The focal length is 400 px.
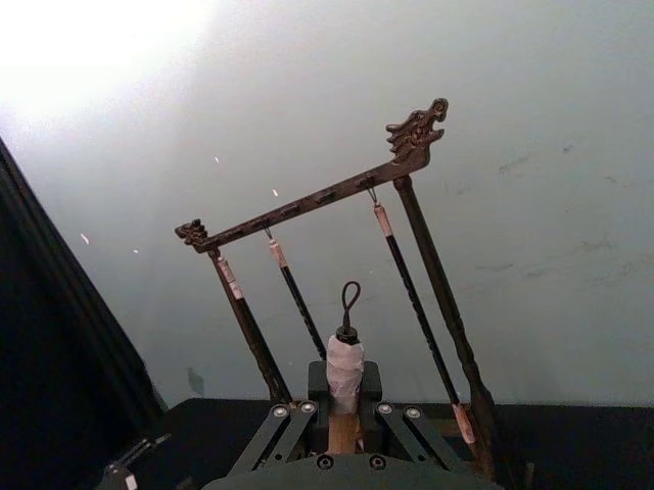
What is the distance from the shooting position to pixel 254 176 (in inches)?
23.39

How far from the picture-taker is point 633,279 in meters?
0.387

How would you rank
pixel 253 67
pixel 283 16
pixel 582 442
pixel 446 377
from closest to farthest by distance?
pixel 446 377, pixel 582 442, pixel 283 16, pixel 253 67

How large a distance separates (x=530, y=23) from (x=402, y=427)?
0.377 metres

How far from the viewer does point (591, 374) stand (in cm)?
44.3

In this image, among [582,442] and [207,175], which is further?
[207,175]

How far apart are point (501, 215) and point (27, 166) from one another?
107.0cm

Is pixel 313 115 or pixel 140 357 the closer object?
pixel 313 115

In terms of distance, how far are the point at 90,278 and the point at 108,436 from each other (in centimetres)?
39.7

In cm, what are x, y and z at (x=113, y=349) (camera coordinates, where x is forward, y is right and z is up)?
(100.8, -53.1, -26.3)

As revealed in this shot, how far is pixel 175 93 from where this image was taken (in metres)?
0.615

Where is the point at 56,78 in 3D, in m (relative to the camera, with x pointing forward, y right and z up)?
(0.763, -0.513, 0.321)

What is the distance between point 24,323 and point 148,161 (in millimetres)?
544

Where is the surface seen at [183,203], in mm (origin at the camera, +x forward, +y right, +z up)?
(707, -249, 74)

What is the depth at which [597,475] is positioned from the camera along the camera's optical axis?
374 millimetres

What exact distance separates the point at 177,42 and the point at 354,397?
0.596m

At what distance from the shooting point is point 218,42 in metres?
0.539

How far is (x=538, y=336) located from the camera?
1.505 ft

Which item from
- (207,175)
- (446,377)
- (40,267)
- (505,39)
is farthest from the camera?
(40,267)

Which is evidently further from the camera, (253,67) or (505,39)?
(253,67)

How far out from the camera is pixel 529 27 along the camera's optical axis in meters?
0.355

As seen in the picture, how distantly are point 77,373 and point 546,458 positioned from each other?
3.307ft

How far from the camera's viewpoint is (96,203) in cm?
86.1
